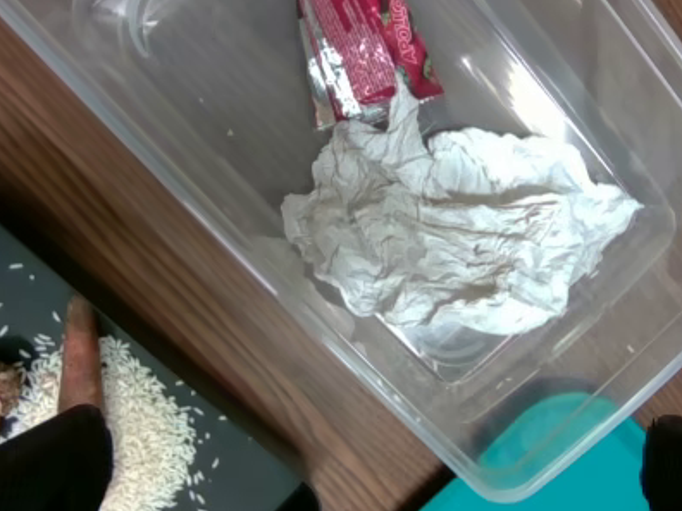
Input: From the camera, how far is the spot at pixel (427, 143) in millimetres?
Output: Measured from the camera, the spot at pixel (427, 143) is 300 mm away.
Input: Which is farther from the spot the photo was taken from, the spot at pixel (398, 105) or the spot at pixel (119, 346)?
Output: Of the spot at pixel (398, 105) and the spot at pixel (119, 346), the one sitting further away is the spot at pixel (119, 346).
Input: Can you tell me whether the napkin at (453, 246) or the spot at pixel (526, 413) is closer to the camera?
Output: Comparing how far the napkin at (453, 246) and the spot at pixel (526, 413) are from the camera, the nearer is the napkin at (453, 246).
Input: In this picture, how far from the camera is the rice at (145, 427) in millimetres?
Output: The scene depth at the rice at (145, 427) is 329 mm.
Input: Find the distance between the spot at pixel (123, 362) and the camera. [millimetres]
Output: Judging by eye, the spot at pixel (123, 362) is 322 mm from the camera.
